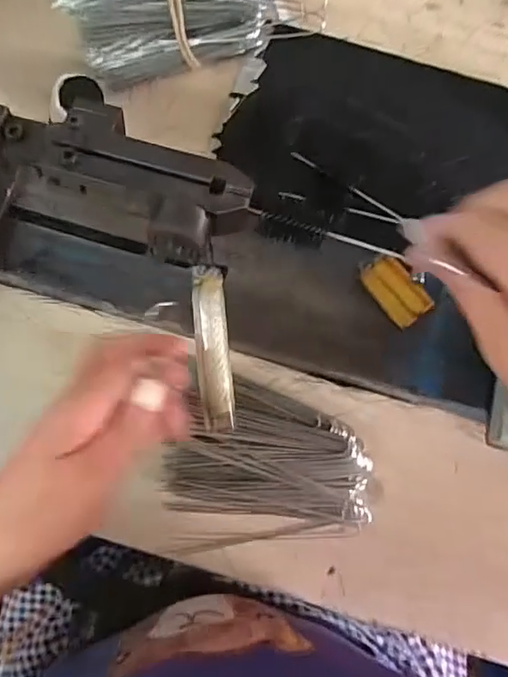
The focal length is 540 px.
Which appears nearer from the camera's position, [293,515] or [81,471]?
[81,471]

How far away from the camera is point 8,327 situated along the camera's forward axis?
427 mm

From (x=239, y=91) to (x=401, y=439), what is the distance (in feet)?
1.088

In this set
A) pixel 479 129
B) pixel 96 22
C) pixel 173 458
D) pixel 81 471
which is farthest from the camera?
pixel 479 129

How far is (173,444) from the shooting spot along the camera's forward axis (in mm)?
386

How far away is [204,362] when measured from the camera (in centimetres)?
30.0

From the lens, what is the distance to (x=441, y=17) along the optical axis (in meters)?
0.530

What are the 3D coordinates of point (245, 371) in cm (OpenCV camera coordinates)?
(-0.7, 2.5, 42.6)

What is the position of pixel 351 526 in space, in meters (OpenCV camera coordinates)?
(0.071, 0.138, 0.413)

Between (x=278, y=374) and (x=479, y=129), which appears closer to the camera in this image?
(x=278, y=374)

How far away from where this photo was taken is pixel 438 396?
1.327 feet

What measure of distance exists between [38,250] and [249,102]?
0.754 ft

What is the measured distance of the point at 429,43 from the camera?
0.514 m

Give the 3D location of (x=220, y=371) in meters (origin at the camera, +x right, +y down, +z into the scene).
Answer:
(-0.019, 0.018, 0.302)

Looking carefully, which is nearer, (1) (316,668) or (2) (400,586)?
(1) (316,668)

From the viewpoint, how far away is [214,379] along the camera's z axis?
30.1 centimetres

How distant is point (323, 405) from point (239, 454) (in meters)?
0.081

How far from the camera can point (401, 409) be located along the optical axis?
43.6cm

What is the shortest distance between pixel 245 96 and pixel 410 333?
0.839 ft

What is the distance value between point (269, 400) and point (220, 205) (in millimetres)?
184

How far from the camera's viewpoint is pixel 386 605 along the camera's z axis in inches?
16.07

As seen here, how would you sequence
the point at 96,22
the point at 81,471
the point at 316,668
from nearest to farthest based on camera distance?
the point at 81,471, the point at 316,668, the point at 96,22

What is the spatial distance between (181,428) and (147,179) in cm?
15.3
